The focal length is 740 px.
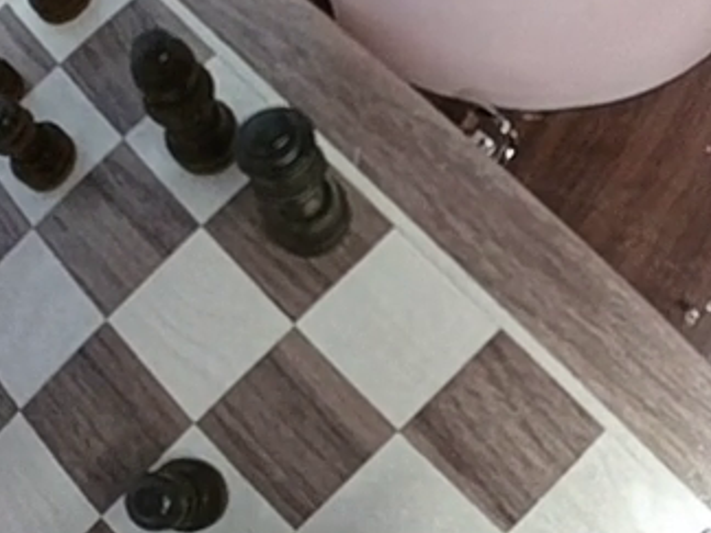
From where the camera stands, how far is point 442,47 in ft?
0.564

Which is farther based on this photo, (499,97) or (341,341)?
(499,97)

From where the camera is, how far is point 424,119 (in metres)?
0.161

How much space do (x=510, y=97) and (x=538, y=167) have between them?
0.064ft

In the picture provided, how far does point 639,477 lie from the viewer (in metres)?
0.139

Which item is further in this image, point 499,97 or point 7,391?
point 499,97

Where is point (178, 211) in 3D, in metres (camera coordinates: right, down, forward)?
(-0.040, -0.012, 0.162)

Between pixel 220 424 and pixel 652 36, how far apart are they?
0.134 m

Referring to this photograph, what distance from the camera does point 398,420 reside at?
14.7 centimetres

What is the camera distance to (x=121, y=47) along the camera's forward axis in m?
0.174

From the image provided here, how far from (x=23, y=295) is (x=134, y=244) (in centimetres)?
3.0

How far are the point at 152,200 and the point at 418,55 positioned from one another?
73 mm

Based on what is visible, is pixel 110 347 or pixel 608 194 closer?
pixel 110 347

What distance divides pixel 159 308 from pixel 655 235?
120 millimetres

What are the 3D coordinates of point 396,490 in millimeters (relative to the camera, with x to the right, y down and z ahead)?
(8, 45, 144)

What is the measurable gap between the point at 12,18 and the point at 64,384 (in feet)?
0.330

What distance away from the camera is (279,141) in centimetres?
11.4

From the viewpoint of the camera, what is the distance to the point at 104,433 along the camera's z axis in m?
0.152

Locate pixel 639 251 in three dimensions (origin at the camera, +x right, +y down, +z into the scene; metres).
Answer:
(0.071, -0.004, 0.174)

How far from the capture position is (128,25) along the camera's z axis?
175 mm

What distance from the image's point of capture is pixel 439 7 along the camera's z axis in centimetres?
16.1
